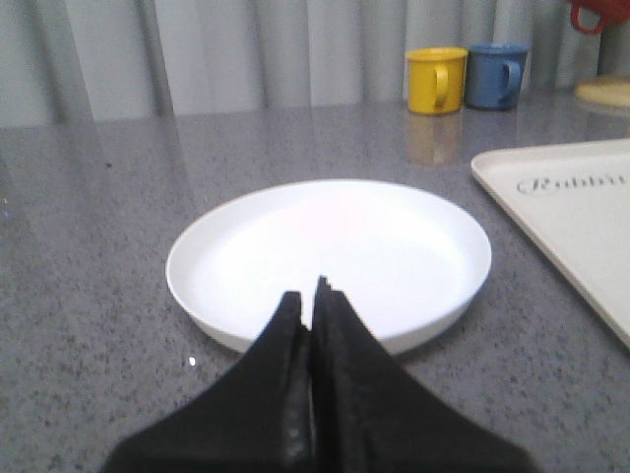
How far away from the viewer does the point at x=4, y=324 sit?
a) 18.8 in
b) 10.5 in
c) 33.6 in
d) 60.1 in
b)
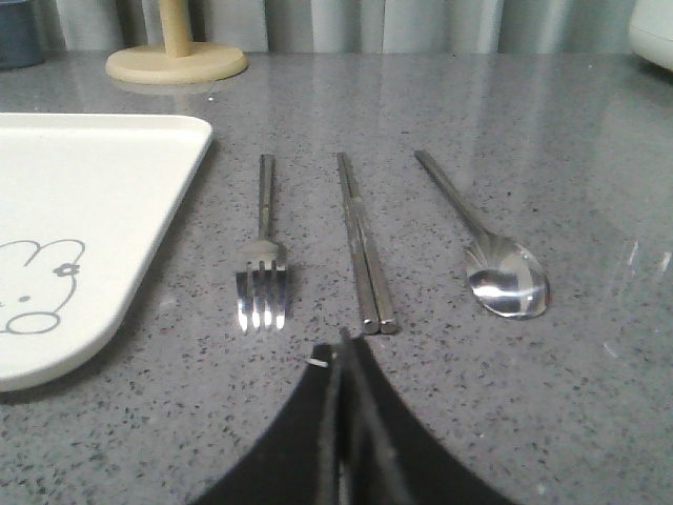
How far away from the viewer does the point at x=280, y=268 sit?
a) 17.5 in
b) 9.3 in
b)
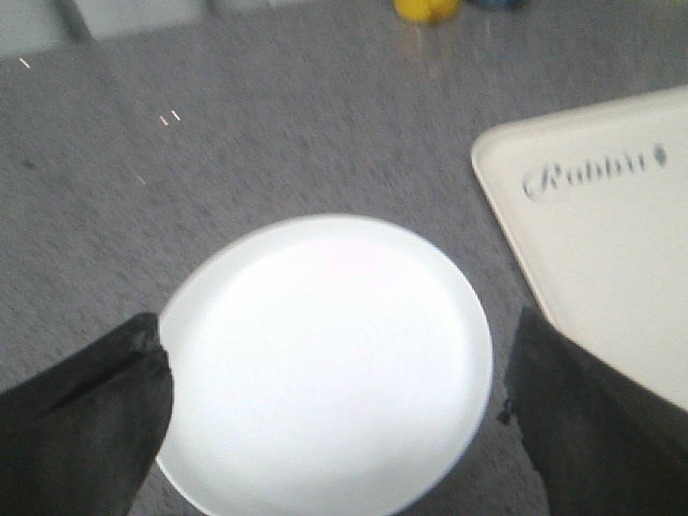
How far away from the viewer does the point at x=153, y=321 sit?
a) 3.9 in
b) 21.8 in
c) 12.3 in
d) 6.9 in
a)
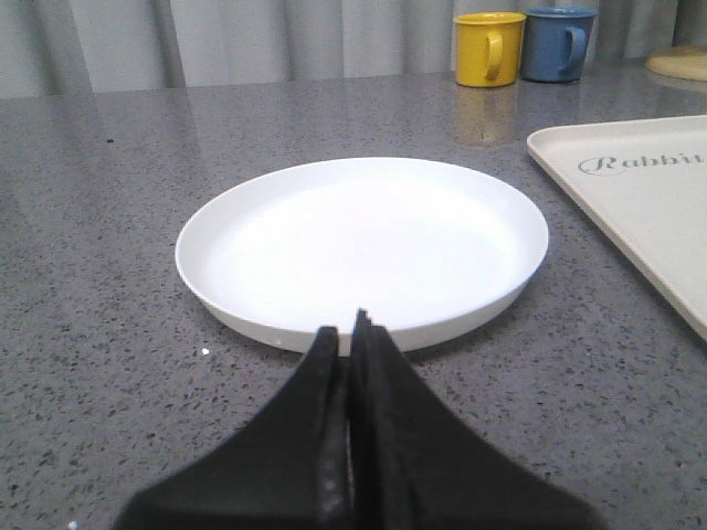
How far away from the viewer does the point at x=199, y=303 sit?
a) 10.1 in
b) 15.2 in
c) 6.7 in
a)
